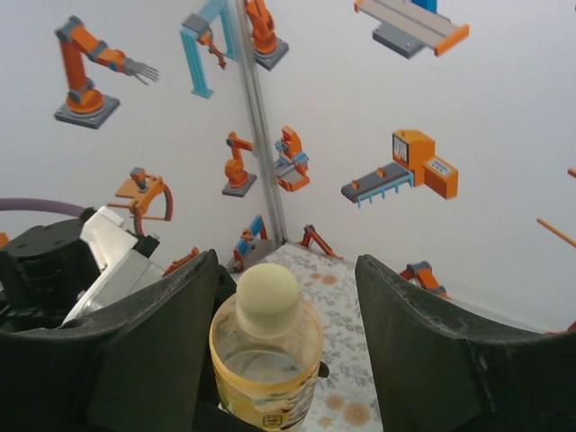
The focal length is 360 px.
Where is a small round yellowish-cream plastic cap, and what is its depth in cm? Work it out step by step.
Position in the image: (268, 288)
Endpoints: (266, 338), (269, 263)
Span in pixels = sqrt((269 - 266)**2 + (338 - 263)**2) = 75 px
Real span ~ 3.5 cm
Distance = focal length * real span / span in pixels = 360 * 3.5 / 75 = 16.8 cm
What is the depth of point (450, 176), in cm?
68.8
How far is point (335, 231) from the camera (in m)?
0.983
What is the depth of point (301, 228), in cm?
108.0
